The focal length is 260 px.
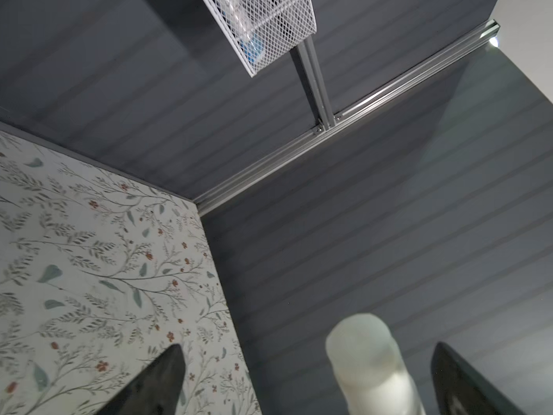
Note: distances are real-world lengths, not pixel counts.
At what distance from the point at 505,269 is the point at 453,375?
63.4 cm

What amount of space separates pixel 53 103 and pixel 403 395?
1.895 feet

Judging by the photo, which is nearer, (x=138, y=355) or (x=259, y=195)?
(x=138, y=355)

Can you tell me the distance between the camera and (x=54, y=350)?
1.142ft

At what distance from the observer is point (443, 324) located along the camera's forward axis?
0.540 metres

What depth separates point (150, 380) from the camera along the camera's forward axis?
0.080 m

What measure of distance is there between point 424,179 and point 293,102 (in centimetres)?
37.0

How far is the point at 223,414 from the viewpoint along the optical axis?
51.7 cm

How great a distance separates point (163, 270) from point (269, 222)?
29.8cm

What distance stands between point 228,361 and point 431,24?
0.853 metres

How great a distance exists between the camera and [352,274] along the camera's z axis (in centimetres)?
64.1

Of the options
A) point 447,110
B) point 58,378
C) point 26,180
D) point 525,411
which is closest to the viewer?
point 58,378

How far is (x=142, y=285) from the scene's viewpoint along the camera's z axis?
50.4 cm

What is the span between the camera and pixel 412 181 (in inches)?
24.94

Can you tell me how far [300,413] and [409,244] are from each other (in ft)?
1.497

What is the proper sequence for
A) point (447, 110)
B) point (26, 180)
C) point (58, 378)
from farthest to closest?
point (447, 110)
point (26, 180)
point (58, 378)

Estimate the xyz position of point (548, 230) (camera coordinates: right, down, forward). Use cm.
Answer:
(59.0, 4.7, 50.0)

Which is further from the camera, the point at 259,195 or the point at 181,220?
the point at 259,195

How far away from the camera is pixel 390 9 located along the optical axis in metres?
0.502

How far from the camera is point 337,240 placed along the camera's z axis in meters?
0.674

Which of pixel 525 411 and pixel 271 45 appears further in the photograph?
pixel 525 411

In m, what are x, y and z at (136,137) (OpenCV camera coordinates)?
(-0.276, -0.131, 0.568)

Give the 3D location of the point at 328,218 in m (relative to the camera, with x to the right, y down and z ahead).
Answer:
(0.145, 0.027, 0.697)
